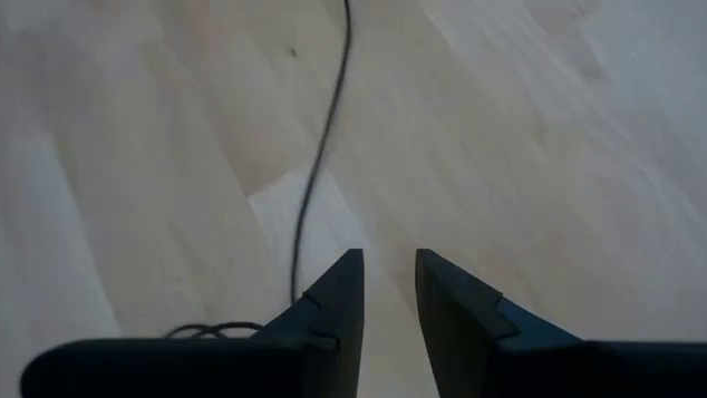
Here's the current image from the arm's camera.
Operator: Has pixel (414, 157) got more than 400 millimetres of space between it and the camera? (yes/no)
Robot: no
Operator: Which of pixel (13, 298) and pixel (555, 250) is at the greater distance from the camera? Answer in a sentence.
Robot: Pixel (13, 298) is further.
Operator: As seen in the photo, which lies farther from the camera: pixel (282, 274) or pixel (175, 70)? Answer in a sentence.
Robot: My answer is pixel (175, 70).
Operator: Depth estimate for pixel (320, 42), please. Measure in millimetres. A rough figure will do. Tell me briefly.
Robot: Somewhere near 201 millimetres.
Operator: How far is pixel (320, 42) located from pixel (414, 157)? Measure in millimetres. A rough figure will do. Answer in a sentence.
Robot: It comes to 84 millimetres.
